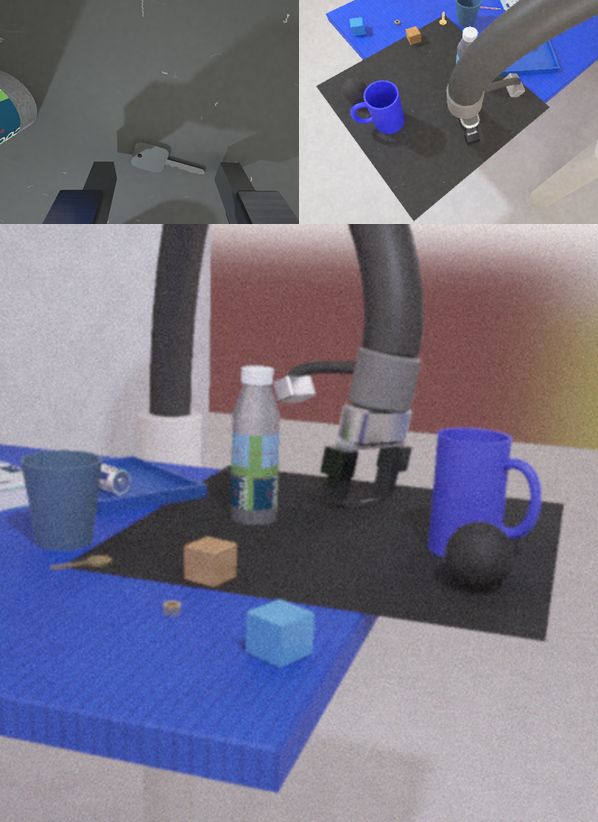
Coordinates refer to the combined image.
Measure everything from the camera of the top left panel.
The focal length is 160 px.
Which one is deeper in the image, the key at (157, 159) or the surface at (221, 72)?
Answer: key at (157, 159)
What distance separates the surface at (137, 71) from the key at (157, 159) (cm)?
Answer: 6.9
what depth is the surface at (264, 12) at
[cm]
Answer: 7.7
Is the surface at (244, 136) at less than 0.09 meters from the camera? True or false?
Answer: False.
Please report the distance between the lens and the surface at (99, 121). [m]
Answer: 0.119
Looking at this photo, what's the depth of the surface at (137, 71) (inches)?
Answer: 3.9
